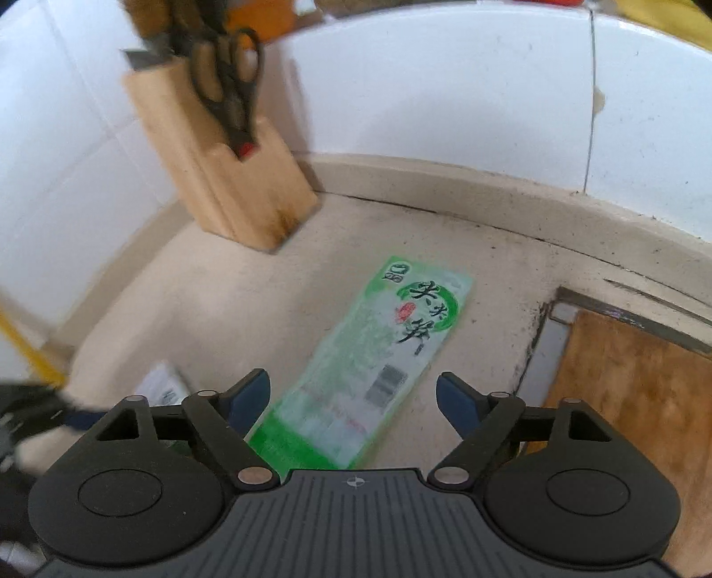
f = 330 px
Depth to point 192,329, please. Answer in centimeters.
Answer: Looks like 27.0 cm.
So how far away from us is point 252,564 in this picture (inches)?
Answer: It's about 1.3 in away.
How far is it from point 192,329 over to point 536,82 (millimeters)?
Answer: About 337 mm apart.
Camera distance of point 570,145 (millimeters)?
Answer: 184 mm from the camera.
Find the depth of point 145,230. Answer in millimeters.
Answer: Approximately 413 mm.
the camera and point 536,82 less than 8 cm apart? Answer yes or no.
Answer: no
